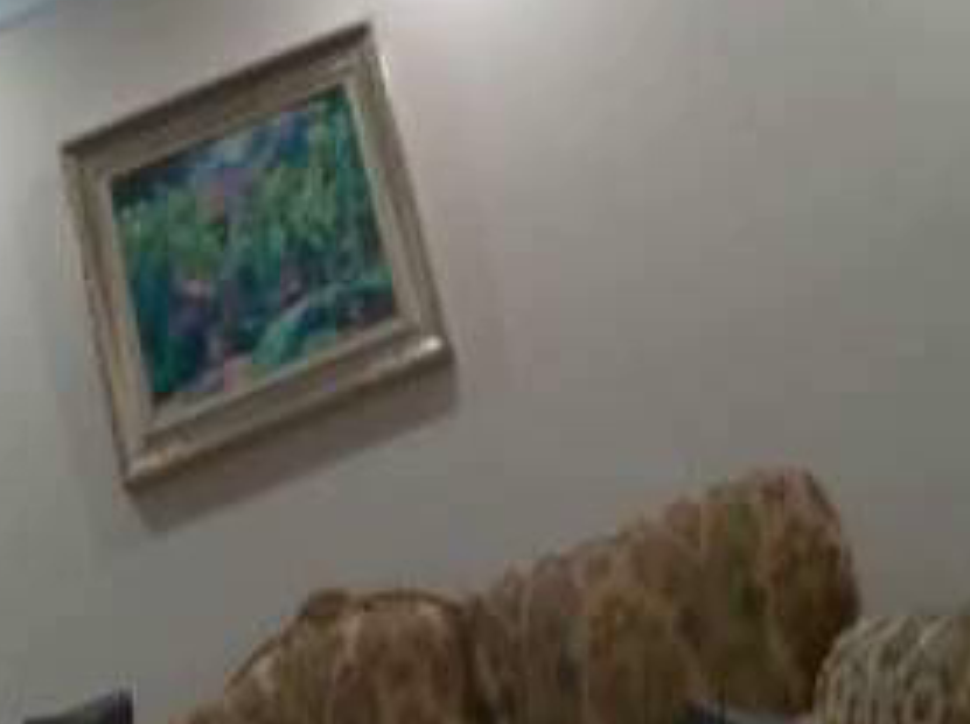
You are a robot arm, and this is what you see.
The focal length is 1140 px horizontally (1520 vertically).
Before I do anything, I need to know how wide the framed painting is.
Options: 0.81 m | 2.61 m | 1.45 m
0.81 m
